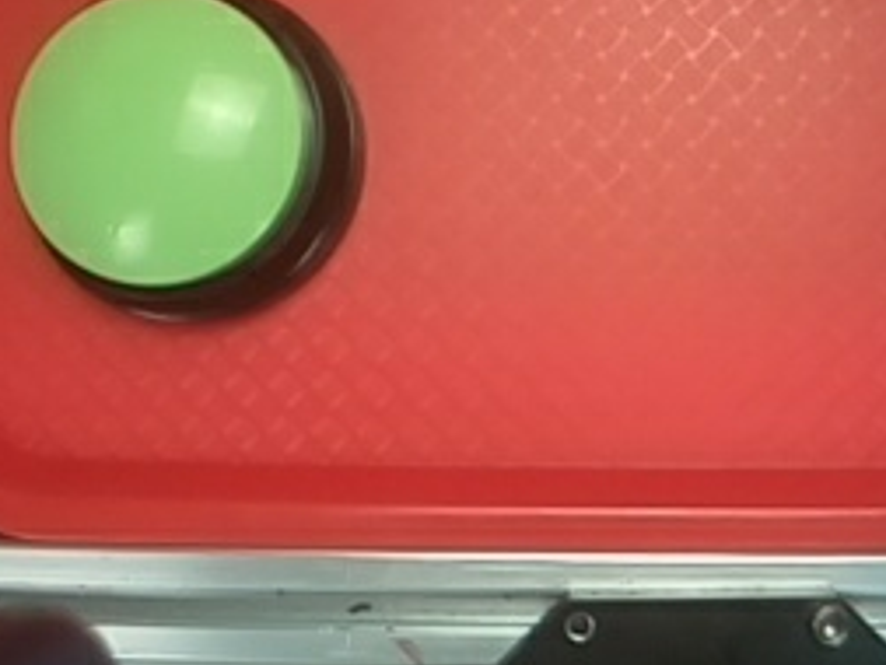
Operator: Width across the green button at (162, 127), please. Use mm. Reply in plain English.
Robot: The green button at (162, 127) has a width of 68 mm.
